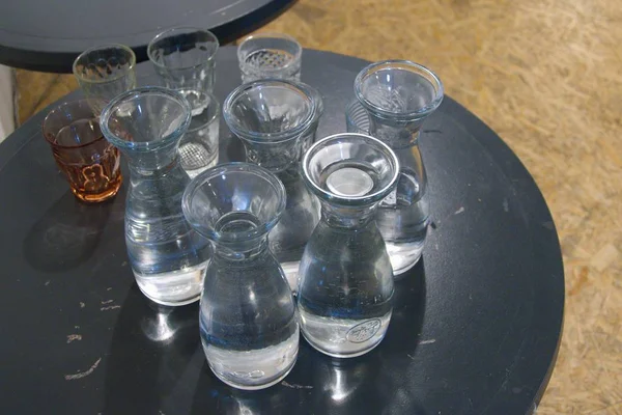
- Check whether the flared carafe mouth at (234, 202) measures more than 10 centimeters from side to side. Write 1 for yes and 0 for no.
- 0
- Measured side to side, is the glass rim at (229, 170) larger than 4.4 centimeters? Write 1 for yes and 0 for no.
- 1
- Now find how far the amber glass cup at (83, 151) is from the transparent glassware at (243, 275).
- 32.8 centimeters
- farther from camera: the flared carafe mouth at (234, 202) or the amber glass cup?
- the amber glass cup
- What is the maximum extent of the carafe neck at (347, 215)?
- 4.3 centimeters
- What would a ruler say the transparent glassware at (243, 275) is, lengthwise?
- 19.0 centimeters
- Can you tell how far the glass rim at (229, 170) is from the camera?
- 89.1 centimeters
